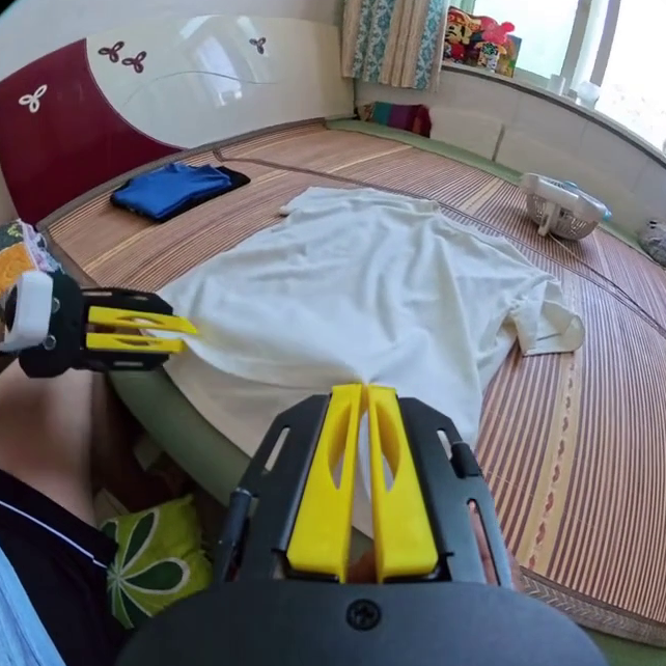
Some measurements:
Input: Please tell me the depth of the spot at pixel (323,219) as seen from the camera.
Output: The spot at pixel (323,219) sits about 611 mm away.
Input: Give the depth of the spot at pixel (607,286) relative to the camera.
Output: 568 mm.
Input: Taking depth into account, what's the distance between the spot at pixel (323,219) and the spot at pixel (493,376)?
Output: Looks like 460 mm.
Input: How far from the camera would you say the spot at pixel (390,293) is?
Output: 456 mm or so.
